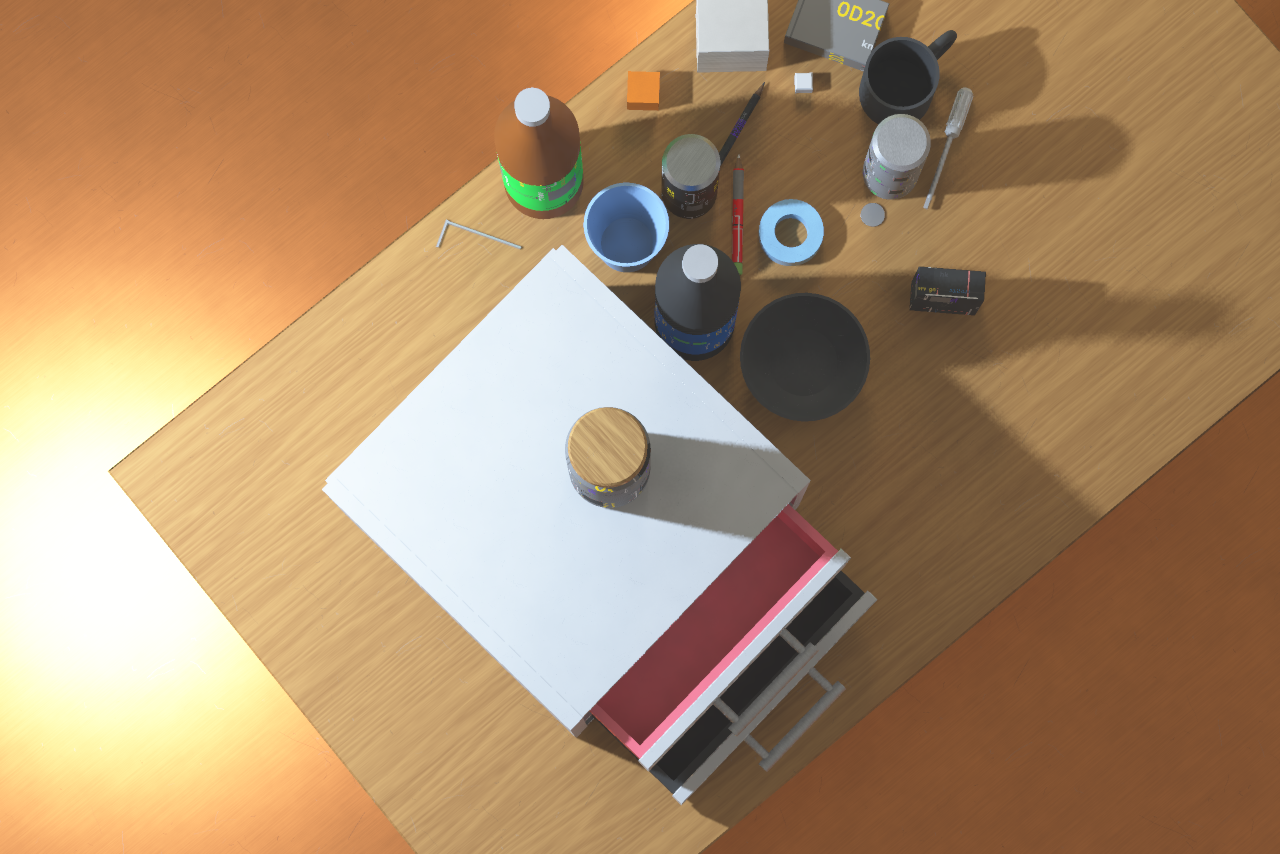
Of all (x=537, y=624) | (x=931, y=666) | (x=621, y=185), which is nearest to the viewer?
(x=537, y=624)

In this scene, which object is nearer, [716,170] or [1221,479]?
[716,170]

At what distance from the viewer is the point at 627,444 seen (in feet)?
8.173

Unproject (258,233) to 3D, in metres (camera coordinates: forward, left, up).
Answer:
(3.662, 0.460, 0.233)

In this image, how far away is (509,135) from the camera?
105.19 inches

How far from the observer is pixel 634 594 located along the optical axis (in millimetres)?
2625

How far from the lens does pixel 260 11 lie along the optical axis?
145.59 inches

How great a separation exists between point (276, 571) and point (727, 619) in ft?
1.435

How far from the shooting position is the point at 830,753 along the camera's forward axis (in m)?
3.578

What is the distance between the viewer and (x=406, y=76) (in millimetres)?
3687

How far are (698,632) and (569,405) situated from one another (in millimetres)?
242

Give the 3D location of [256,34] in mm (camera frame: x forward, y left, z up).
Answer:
(3694, 466, 477)

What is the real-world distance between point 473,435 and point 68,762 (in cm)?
114.2

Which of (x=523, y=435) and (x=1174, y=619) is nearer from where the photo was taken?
(x=523, y=435)

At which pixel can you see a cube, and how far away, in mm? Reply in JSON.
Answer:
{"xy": [643, 90], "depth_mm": 2870}

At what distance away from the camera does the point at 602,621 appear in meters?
2.622

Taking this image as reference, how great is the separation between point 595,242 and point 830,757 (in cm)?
96.9

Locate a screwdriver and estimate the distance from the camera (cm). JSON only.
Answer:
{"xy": [951, 133], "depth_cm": 288.1}

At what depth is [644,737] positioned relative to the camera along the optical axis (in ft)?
8.869
